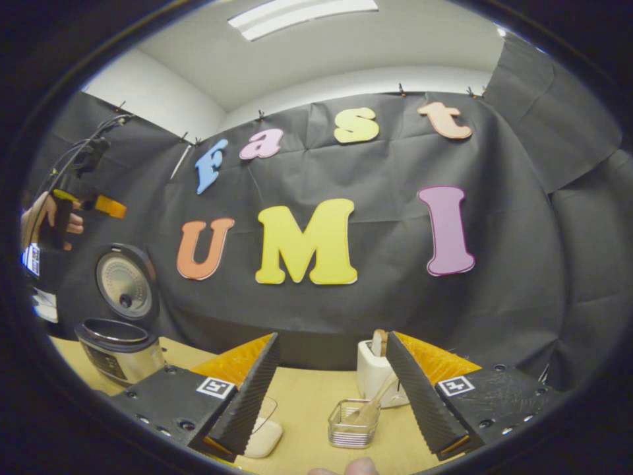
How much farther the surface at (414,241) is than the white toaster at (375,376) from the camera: 0.27m.
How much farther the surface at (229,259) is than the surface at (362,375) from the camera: 0.37m.
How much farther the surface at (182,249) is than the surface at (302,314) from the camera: 0.18m.
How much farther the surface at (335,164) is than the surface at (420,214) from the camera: 0.19m.
